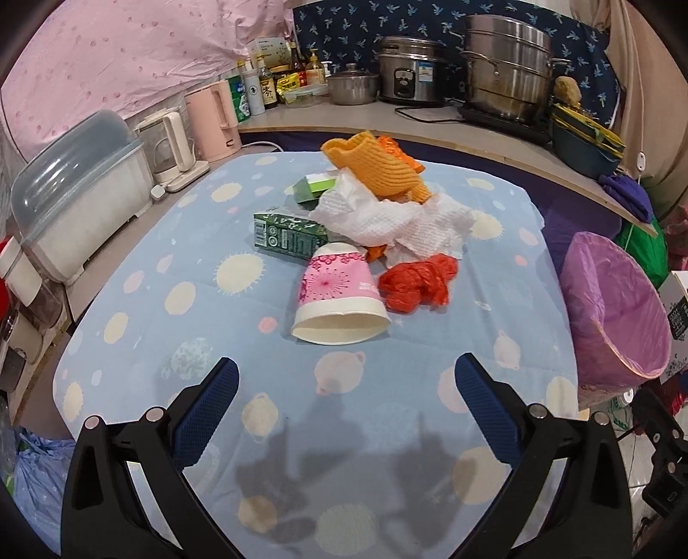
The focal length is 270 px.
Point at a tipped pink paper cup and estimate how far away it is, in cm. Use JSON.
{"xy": [339, 296], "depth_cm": 21.8}
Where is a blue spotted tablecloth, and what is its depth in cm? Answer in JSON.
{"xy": [201, 301], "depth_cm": 27.9}
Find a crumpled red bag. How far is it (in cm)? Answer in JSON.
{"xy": [418, 283], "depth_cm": 24.0}
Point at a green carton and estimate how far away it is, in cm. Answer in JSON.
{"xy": [287, 235], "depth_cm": 28.6}
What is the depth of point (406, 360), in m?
0.22
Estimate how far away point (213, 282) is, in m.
0.30
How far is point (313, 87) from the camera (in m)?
0.78
